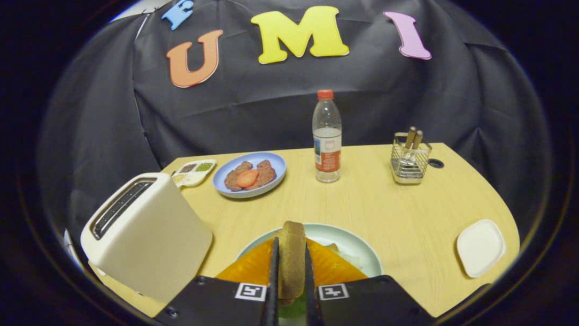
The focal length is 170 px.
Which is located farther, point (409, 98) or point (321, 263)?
point (409, 98)

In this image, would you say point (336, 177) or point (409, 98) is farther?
point (409, 98)

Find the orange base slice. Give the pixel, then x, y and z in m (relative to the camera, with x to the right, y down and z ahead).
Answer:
(253, 265), at (-0.024, 0.078, 0.092)

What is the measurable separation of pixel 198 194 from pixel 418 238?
0.54 meters

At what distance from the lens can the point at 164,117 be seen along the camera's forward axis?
69.8cm

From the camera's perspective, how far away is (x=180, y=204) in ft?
0.70

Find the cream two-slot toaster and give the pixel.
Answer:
(146,233)

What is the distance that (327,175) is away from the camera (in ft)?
1.34

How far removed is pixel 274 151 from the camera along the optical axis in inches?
25.00

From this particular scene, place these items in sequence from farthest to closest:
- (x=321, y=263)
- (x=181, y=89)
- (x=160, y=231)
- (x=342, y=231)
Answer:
(x=181, y=89) > (x=342, y=231) > (x=160, y=231) > (x=321, y=263)

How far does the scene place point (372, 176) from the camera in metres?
0.41

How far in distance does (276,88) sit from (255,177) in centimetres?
43.8

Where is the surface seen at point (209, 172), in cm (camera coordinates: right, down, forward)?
(-27.8, 3.8, 55.1)

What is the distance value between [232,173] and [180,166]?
33.5 cm

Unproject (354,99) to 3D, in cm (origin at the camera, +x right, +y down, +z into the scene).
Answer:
(25.8, -29.2, 60.8)

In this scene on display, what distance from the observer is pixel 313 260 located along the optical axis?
0.331 ft

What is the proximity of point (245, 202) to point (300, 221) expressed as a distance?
0.492 ft

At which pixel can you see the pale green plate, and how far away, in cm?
(357, 247), 20.9 cm

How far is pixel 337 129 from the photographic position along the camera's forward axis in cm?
34.9

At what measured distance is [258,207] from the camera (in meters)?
0.37
